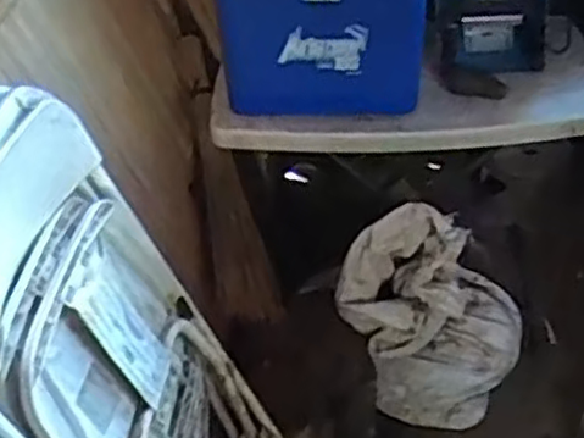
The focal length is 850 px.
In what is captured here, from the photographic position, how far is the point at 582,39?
162.6 centimetres

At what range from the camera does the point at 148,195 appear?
5.163ft

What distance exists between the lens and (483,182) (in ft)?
6.887

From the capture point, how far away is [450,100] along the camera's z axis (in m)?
1.607

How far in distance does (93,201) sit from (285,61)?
20.07 inches

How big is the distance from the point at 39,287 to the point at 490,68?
101.4 centimetres

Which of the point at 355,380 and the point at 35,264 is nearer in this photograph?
the point at 35,264

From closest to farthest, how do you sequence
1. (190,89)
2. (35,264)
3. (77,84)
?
(35,264), (77,84), (190,89)

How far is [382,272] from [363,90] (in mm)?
352

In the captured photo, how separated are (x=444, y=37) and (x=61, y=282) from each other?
1012mm

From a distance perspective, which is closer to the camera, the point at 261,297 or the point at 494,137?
the point at 494,137

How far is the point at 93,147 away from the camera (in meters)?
1.159

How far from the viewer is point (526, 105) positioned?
1516 mm

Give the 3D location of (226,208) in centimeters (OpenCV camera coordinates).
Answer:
(-12.6, -2.1, 164.6)

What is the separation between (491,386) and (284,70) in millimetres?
749

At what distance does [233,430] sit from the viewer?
150.8cm

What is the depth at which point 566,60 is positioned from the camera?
63.06 inches

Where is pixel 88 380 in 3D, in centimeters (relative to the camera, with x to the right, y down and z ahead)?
(-24.7, 19.6, 104.3)

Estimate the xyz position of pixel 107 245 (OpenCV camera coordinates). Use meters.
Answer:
(-0.243, 0.036, 1.141)

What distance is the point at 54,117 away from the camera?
42.64 inches

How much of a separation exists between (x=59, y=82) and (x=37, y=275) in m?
0.451

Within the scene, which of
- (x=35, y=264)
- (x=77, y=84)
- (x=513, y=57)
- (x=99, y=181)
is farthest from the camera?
(x=513, y=57)
